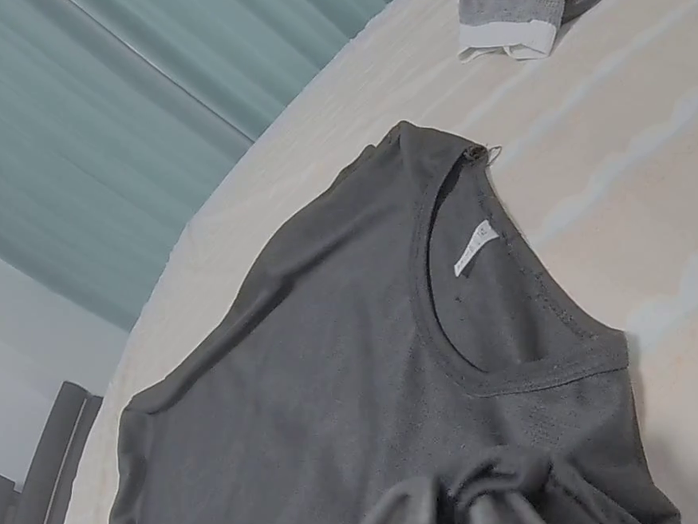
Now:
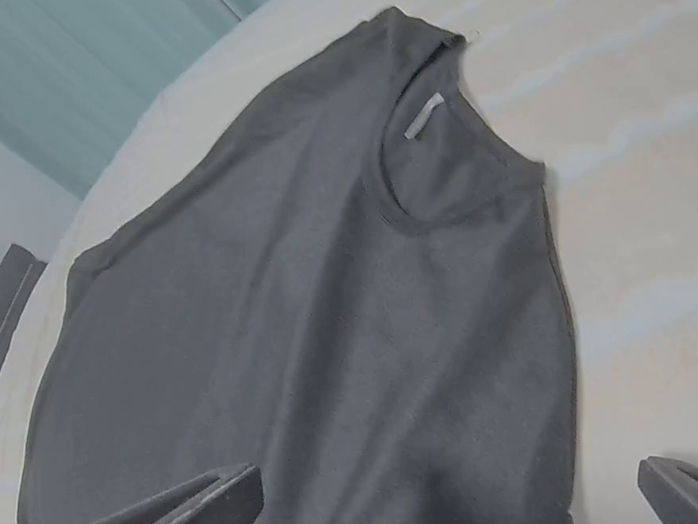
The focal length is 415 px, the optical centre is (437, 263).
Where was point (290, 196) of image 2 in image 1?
[332, 366]
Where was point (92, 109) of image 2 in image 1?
[124, 244]
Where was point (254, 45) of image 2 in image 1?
[268, 172]
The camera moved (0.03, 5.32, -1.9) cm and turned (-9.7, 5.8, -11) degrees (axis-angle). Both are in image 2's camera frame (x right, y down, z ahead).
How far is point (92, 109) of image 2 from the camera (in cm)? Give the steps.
Match in image 1: (124, 244)
Lens distortion: too large to triangulate
Depth by eye ≈ 163.8 cm
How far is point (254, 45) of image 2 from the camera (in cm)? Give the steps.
Match in image 1: (268, 172)
Lens distortion: too large to triangulate
Depth by eye ≈ 72.3 cm
